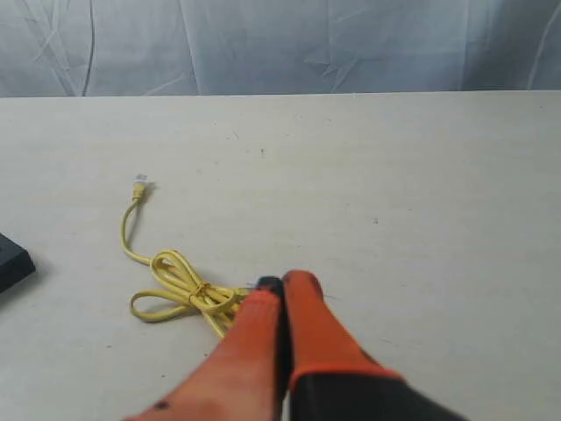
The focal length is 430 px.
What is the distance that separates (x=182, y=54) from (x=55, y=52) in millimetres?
246

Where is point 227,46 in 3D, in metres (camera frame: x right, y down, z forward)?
(-0.093, -0.260, 0.773)

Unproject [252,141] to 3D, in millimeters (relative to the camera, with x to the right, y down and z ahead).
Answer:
(-35, -67, 563)

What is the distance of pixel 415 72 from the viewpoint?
75.8cm

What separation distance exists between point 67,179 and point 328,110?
355 mm

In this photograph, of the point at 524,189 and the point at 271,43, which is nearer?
the point at 524,189

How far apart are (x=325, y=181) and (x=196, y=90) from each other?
448 millimetres

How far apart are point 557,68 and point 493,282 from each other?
544mm

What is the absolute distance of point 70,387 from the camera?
0.957 ft

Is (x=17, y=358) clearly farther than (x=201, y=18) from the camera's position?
No

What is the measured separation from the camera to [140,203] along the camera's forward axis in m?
0.460

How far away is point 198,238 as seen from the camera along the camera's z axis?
0.410 metres

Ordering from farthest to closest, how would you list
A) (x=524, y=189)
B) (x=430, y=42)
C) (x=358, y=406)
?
(x=430, y=42) → (x=524, y=189) → (x=358, y=406)

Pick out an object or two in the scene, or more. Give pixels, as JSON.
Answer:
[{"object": "box", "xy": [11, 262]}, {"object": "cable", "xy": [180, 289]}]

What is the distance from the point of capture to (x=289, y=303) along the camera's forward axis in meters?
0.099

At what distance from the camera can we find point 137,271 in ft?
1.235

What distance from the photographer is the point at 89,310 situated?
344 mm

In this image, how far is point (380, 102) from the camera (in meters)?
0.642
